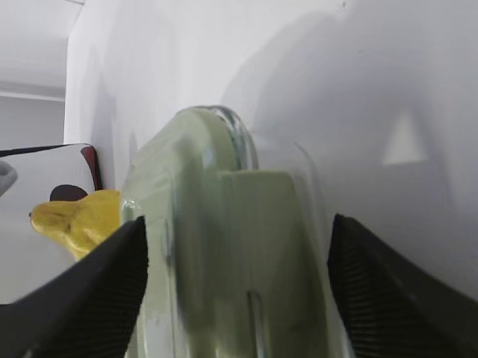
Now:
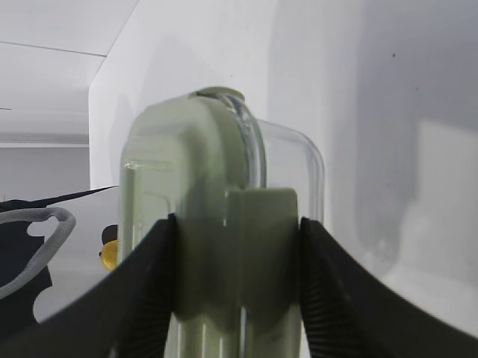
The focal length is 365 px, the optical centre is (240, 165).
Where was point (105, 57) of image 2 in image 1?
[83, 4]
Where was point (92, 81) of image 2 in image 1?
[71, 31]
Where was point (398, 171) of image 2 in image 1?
[329, 157]
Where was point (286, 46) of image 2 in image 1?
out of view
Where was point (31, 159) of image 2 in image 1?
[10, 108]
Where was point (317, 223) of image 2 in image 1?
on the gripper
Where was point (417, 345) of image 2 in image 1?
on the gripper
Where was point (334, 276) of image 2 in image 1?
on the gripper
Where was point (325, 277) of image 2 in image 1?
on the gripper
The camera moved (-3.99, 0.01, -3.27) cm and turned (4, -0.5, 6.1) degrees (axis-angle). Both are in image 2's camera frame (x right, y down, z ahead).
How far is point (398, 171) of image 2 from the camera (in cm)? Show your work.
Match in image 1: (329, 157)
Lens distortion: small
With the camera's turn undone = (329, 157) rotated by (-4, 0.5, -6.1) degrees = (332, 173)
Parallax in x = 332 - 398 = -66 px
Pixels from centre = 332 - 240 = 92 px
Depth = (focal length × move right - pixels from centre × move ahead) / parallax = (365 × (-3.99) - 92 × (-3.27)) / (-66) = (-1456.35 - (-300.84)) / (-66) = -1155.51 / (-66) = 17.5 cm
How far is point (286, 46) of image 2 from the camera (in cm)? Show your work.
Match in image 1: out of view, so can't triangulate
Estimated depth ≈ 25.2 cm
